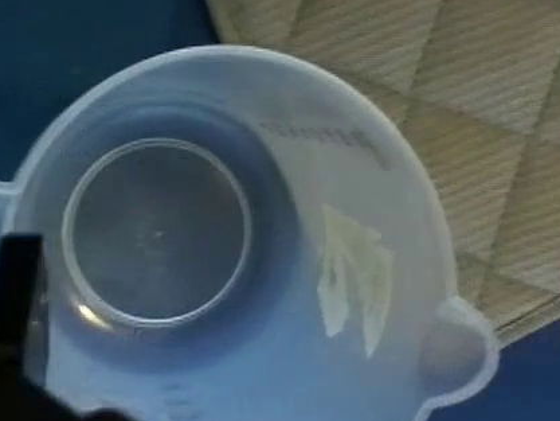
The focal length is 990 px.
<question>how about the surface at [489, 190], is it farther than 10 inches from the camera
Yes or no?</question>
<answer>yes</answer>
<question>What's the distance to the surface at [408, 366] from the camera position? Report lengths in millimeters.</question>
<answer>308 millimeters</answer>
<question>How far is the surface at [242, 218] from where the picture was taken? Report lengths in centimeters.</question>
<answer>39.6 centimeters</answer>
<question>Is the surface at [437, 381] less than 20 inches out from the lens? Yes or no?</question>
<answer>yes</answer>
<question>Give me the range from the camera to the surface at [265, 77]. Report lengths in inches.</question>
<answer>11.1 inches</answer>
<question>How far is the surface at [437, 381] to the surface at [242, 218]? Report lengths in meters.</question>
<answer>0.124 meters</answer>
